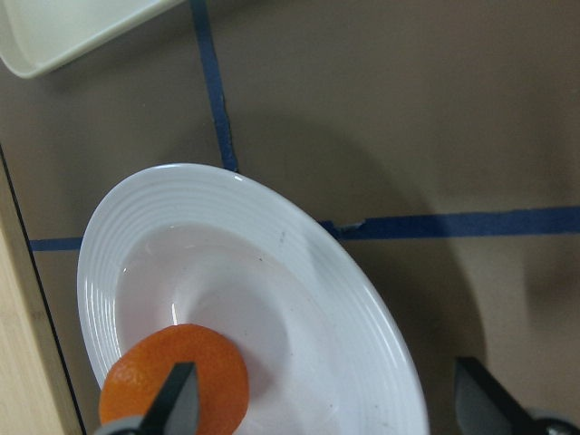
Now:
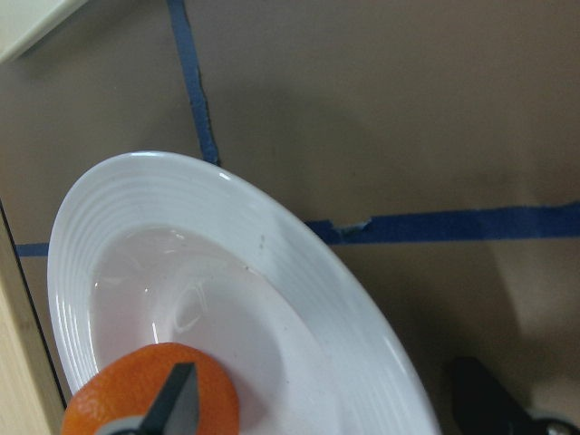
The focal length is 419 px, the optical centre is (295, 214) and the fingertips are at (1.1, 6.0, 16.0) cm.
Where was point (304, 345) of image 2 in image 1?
[307, 322]
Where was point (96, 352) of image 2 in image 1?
[119, 334]
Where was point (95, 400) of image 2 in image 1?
[134, 368]
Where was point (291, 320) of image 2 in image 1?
[298, 302]
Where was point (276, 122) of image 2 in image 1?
[289, 142]
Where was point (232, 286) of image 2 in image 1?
[246, 274]
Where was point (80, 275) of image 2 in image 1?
[110, 267]
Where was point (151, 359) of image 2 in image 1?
[177, 336]
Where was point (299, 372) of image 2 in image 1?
[302, 345]
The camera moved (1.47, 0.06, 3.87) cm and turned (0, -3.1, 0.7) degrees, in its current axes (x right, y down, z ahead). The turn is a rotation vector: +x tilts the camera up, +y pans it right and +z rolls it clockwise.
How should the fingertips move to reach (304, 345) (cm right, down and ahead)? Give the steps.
Match in image 1: (307, 322)
Lens distortion: small
Without the rotation = (307, 322) rotated by (0, 3.1, -0.7) degrees = (331, 322)
Parallax in x = 331 - 304 = 27 px
Pixels from centre = 331 - 295 = 36 px
Depth = (focal length * move right - pixels from centre * move ahead) / parallax = (419 * 1.47 - 36 * 3.87) / 27 = (615.93 - 139.32) / 27 = 476.61 / 27 = 17.7 cm
Right of the camera = (x - centre x) * depth / focal length = (304 - 295) * 17.7 / 419 = 0.4 cm
Down from the camera = (y - centre y) * depth / focal length = (345 - 214) * 17.7 / 419 = 5.5 cm
Offset = (right, down, depth) - fingertips = (0.4, 5.5, 17.7) - (1.1, 6.0, 16.0) = (-0.7, -0.5, 1.7) cm
Is that point where the fingertips would close? no
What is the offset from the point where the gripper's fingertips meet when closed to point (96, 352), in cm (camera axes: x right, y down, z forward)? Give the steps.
Match in image 1: (119, 334)
Lens distortion: small
Without the rotation = (119, 334) rotated by (0, 3.1, -0.7) degrees = (147, 333)
Parallax in x = 147 - 96 = 51 px
Pixels from centre = 147 - 295 = -148 px
Depth = (focal length * move right - pixels from centre * move ahead) / parallax = (419 * 1.47 - (-148) * 3.87) / 51 = (615.93 - (-572.76)) / 51 = 1188.69 / 51 = 23.3 cm
Right of the camera = (x - centre x) * depth / focal length = (96 - 295) * 23.3 / 419 = -11.1 cm
Down from the camera = (y - centre y) * depth / focal length = (352 - 214) * 23.3 / 419 = 7.7 cm
Offset = (right, down, depth) - fingertips = (-11.1, 7.7, 23.3) - (1.1, 6.0, 16.0) = (-12.2, 1.7, 7.3) cm
Is that point where the fingertips would close? no
